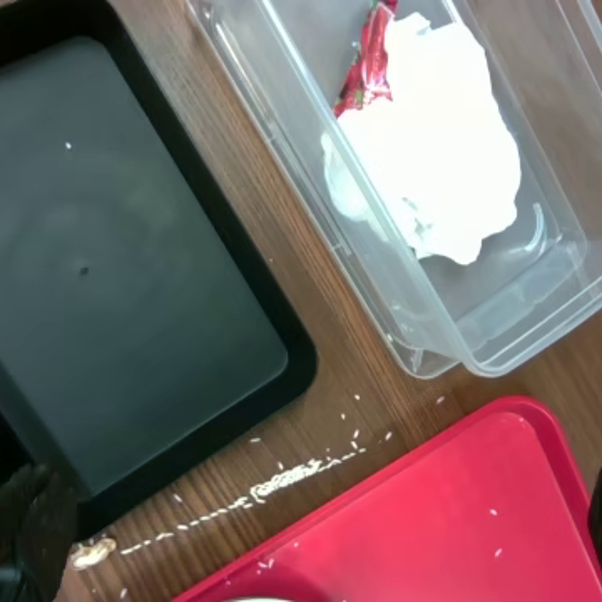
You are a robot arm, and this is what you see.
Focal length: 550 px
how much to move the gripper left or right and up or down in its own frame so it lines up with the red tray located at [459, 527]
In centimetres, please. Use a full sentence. The sideways and vertical offset from the gripper's axis to the red tray located at [459, 527] is 10 cm to the right and 26 cm down.
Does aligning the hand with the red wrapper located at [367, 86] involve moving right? Yes
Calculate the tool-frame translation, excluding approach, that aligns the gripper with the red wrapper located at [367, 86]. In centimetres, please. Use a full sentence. In the end effector's frame, pointing the fingers straight at the red wrapper located at [367, 86] calls for a shift of 2 cm to the right and 4 cm up.
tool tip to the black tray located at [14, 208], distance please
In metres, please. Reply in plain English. Straight-line range from the fingertips to the black tray located at [14, 208]: 0.31 m.
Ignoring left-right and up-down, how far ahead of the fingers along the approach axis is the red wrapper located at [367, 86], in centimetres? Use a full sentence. The gripper's remaining advance to be level with the red wrapper located at [367, 86] is 32 cm.
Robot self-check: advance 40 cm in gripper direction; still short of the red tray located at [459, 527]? No
